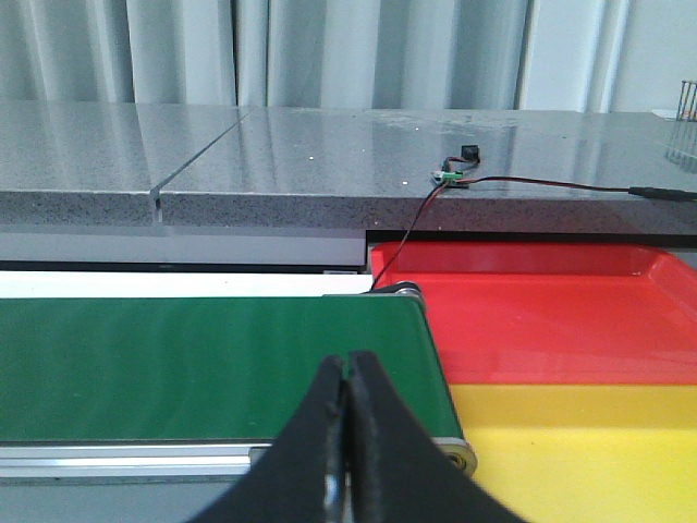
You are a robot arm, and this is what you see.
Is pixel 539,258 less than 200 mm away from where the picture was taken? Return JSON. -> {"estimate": false}
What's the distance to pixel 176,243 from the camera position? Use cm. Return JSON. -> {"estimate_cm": 60}
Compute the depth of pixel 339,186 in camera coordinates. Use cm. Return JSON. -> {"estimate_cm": 59}
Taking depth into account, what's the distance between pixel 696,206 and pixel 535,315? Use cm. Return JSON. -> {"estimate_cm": 21}
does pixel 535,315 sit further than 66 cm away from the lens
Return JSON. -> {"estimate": false}
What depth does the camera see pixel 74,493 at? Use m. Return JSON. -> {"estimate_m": 0.28}
